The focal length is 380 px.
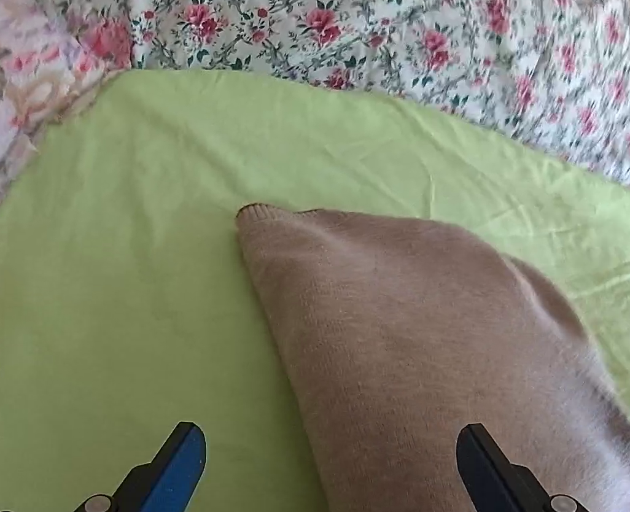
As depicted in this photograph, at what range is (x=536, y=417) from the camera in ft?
0.514

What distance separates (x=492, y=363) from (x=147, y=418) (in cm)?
18.6

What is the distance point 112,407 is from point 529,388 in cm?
22.8

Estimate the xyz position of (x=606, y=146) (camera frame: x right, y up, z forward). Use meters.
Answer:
(0.509, 0.226, 0.510)

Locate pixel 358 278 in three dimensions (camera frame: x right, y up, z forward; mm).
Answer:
(24, -13, 213)

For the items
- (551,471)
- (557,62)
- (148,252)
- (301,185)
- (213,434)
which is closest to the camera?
(551,471)

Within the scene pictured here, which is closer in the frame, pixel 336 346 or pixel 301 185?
pixel 336 346

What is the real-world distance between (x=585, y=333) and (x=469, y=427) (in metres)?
0.211

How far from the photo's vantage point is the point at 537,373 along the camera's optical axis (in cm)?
18.5

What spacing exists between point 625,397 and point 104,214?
492mm

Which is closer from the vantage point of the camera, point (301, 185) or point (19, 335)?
point (19, 335)

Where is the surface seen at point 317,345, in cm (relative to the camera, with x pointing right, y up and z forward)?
(0.1, -4.1, 17.0)

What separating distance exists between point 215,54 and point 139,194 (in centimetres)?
24.3

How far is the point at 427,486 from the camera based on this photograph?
0.118m

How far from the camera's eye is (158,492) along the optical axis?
7.1 cm

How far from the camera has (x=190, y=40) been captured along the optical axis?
406 mm

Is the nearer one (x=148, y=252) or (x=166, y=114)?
(x=148, y=252)

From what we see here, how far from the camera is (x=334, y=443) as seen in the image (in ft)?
0.453

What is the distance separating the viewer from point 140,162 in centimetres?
32.0

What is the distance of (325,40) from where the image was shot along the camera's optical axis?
1.330ft

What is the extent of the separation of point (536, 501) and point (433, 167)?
385 millimetres

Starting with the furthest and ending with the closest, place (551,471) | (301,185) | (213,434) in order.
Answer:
(301,185) → (213,434) → (551,471)

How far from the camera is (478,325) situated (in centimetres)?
20.0
